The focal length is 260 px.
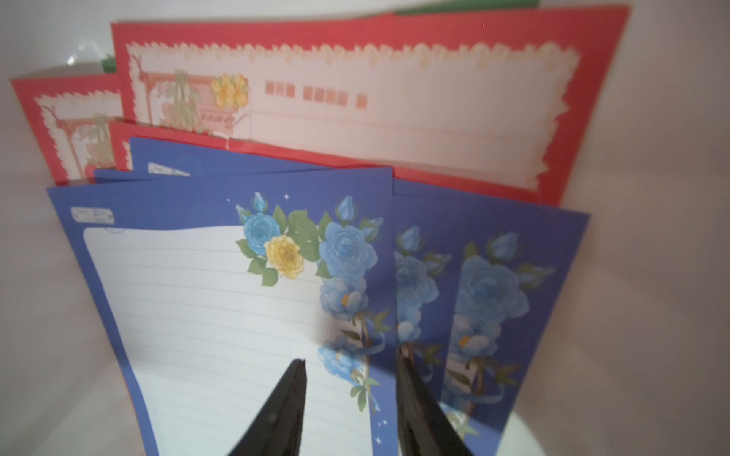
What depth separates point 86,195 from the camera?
119mm

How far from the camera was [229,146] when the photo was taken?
0.094 metres

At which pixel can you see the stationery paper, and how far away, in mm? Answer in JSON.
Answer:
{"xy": [221, 315], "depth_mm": 120}

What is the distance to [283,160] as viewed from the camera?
8.9 centimetres

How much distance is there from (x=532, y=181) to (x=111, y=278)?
0.189m

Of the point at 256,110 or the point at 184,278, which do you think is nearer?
the point at 256,110

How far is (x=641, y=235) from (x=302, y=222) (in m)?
0.098

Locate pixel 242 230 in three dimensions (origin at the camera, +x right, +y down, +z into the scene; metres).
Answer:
(-0.044, 0.001, 0.102)

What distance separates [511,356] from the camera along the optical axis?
8.7 cm

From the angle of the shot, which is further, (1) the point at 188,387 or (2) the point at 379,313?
(1) the point at 188,387

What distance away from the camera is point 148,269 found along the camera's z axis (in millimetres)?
123

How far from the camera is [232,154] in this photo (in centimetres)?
9.3

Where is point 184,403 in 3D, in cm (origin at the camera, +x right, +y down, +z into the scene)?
(-9.9, 9.7, 15.0)

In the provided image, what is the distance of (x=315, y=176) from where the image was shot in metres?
0.087

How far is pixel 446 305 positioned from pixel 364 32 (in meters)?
0.085

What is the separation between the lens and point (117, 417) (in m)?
0.163

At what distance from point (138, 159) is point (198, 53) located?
0.050m

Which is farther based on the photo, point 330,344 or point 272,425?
point 330,344
